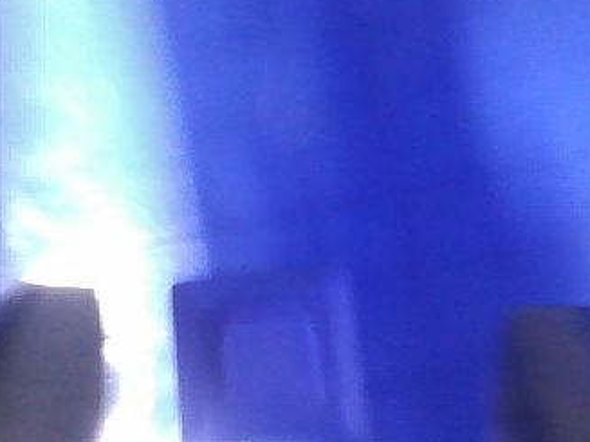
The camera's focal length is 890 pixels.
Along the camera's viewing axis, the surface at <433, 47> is 30 cm out.
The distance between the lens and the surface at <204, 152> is 29 cm.
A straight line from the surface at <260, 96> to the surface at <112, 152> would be 5 cm long.
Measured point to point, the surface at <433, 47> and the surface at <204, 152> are 9 cm apart.
